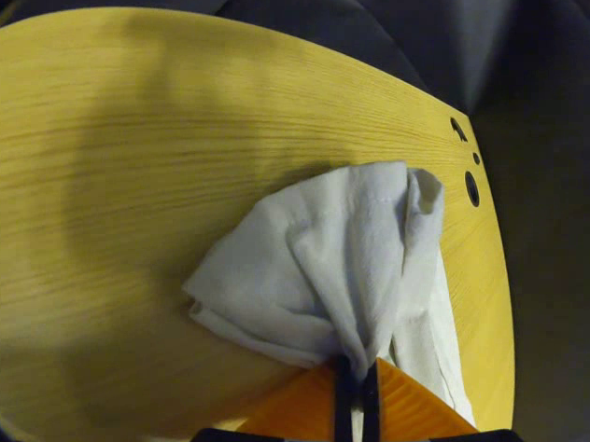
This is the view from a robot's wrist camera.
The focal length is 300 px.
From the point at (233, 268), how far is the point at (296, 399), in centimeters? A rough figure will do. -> 6 cm
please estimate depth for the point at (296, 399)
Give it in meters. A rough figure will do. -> 0.09 m
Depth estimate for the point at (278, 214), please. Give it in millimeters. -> 132 mm
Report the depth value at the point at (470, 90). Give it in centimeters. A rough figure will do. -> 41 cm
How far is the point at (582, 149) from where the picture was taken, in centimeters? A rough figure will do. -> 27 cm
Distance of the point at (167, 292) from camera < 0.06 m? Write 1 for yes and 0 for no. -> 0
